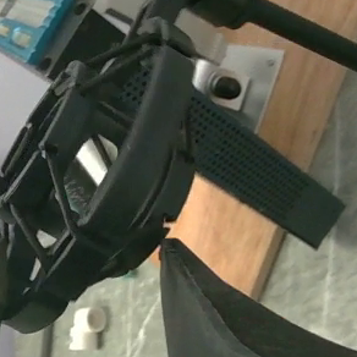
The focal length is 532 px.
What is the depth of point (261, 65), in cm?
53.5
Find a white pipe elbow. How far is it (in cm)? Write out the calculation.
Position in the image: (88, 324)
Endpoints: (88, 307), (88, 350)
Span in the image = 350 - 307 = 43 px
Physical span ≈ 5.8 cm
Distance = focal length * physical span / span in the image = 532 * 5.8 / 43 = 71.8 cm
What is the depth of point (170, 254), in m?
0.122
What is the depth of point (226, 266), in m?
0.532
